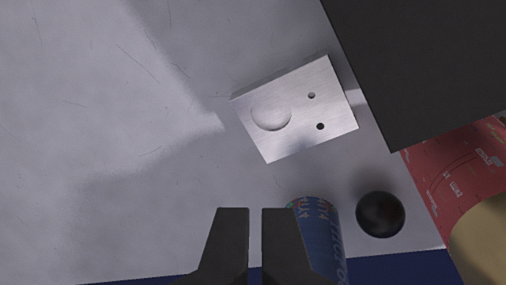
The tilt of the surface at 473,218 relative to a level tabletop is 90°.
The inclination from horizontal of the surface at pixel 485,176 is 90°.
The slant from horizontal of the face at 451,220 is 90°.
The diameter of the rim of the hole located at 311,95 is 5 mm.
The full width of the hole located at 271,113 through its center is 30 mm.
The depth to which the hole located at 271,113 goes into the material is 4 mm.
